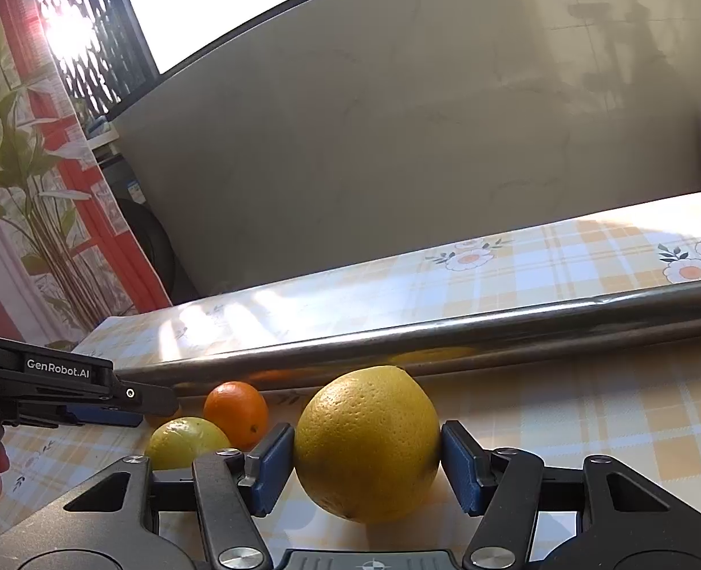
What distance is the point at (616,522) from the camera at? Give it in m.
0.054 metres from the camera.
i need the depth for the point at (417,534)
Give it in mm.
Its depth is about 142 millimetres.
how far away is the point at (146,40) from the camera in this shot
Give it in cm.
Maybe 145.9 centimetres.
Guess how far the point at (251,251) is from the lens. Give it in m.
I'd say 1.630 metres.
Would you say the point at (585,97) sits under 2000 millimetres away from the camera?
Yes.
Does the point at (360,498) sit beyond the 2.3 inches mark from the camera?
Yes.
